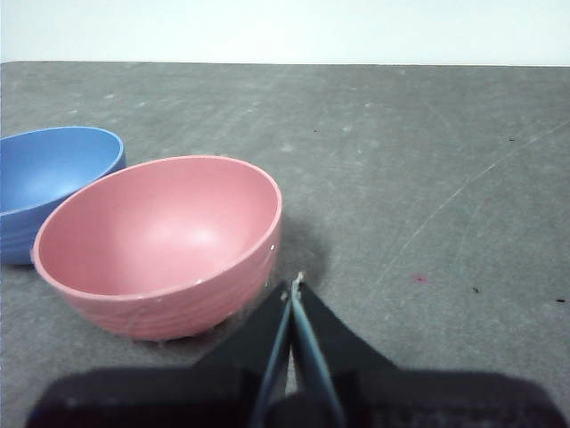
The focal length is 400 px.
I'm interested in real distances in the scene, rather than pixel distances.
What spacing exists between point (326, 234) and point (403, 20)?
1.645ft

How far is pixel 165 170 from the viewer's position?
1.033 ft

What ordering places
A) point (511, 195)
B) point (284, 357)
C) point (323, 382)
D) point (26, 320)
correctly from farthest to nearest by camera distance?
1. point (511, 195)
2. point (26, 320)
3. point (284, 357)
4. point (323, 382)

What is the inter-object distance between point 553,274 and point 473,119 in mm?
271

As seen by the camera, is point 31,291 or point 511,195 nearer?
point 31,291

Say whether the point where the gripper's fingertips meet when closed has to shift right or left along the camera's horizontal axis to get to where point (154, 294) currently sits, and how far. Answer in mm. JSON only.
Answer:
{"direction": "left", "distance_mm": 66}

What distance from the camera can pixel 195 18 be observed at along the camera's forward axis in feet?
2.481

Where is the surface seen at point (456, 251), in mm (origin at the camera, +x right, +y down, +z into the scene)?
(128, 30, 314)

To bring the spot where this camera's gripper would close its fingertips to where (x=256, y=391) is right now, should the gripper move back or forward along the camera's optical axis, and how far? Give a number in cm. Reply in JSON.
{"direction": "back", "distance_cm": 6.1}

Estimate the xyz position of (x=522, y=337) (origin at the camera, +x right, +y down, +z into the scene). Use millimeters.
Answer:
(142, 77, 249)

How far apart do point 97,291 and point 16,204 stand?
17.2 cm

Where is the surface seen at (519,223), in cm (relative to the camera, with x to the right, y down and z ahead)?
(18.9, 0.9, 33.5)

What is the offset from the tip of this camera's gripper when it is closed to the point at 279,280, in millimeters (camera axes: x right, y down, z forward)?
(-10, 25, 168)

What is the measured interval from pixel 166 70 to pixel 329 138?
439 mm

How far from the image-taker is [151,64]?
0.808 m

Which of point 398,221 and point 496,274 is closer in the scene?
point 496,274

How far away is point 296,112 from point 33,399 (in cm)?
44.3

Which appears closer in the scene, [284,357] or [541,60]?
[284,357]

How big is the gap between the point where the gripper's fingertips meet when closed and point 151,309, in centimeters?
9.7

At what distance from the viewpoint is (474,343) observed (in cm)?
24.7

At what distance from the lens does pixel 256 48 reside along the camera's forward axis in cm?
76.2

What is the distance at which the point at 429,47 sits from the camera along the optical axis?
689 mm

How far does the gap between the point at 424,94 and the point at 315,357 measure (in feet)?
1.863

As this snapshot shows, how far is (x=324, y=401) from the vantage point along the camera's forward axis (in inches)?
3.11

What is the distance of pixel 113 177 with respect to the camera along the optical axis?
299 millimetres

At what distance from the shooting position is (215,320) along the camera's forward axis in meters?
0.226

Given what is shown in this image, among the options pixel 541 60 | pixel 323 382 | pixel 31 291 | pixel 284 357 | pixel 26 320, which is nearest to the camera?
pixel 323 382
